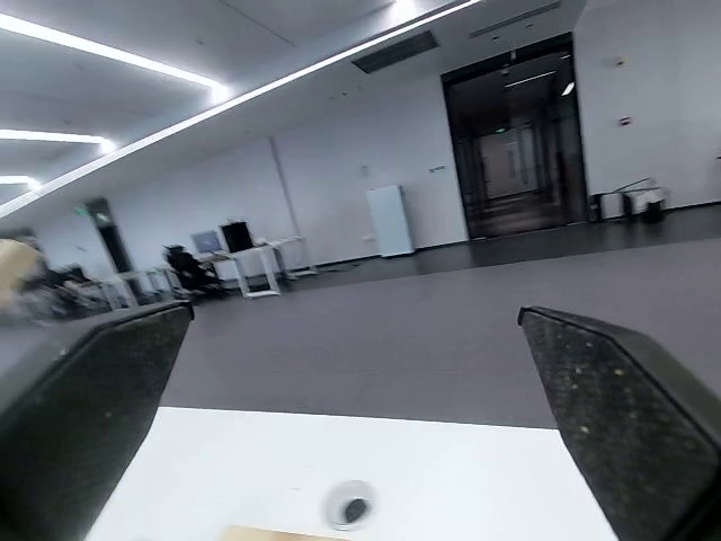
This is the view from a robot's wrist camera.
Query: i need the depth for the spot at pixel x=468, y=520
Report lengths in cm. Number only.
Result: 29.3
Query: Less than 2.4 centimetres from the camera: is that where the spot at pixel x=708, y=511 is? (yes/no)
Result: no
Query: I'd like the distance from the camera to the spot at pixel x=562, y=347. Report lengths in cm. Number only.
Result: 7.6
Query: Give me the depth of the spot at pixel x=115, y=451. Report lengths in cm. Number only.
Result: 6.6
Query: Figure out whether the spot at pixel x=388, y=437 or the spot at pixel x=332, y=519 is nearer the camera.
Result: spot at pixel x=332, y=519
